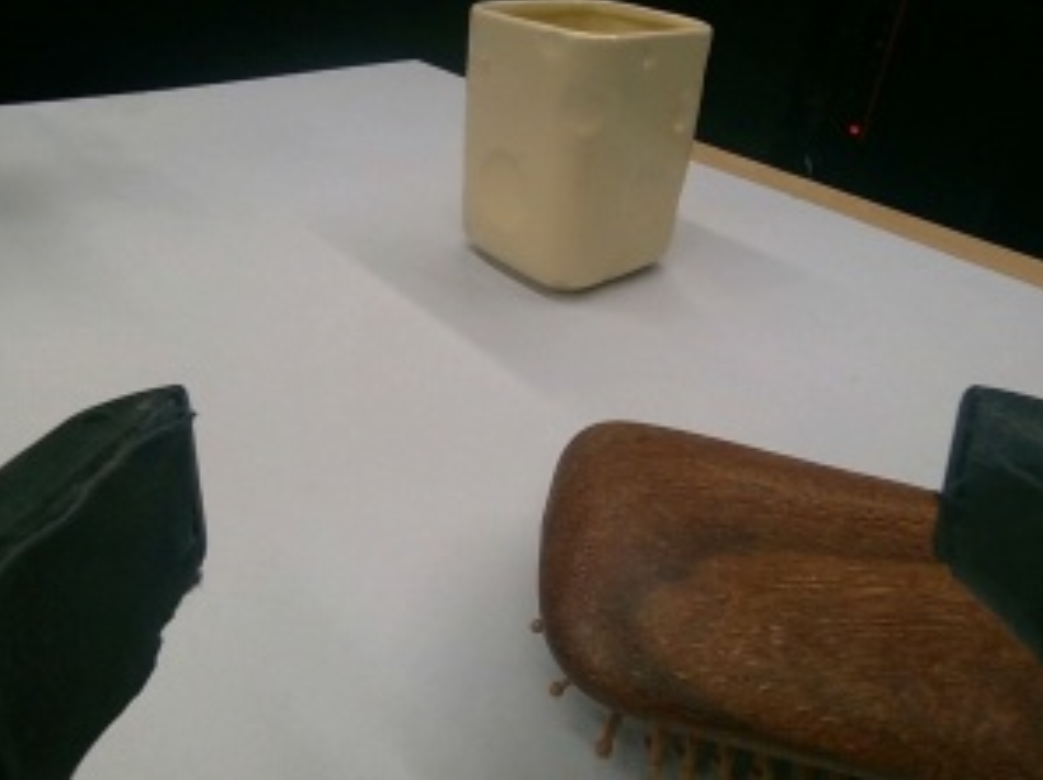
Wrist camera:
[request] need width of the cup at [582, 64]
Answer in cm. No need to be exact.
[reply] 10cm.
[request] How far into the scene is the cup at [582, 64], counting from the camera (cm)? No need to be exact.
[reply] 28cm.
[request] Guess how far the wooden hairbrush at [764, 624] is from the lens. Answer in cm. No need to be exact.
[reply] 15cm.
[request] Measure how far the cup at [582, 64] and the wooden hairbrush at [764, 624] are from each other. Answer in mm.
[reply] 209mm.
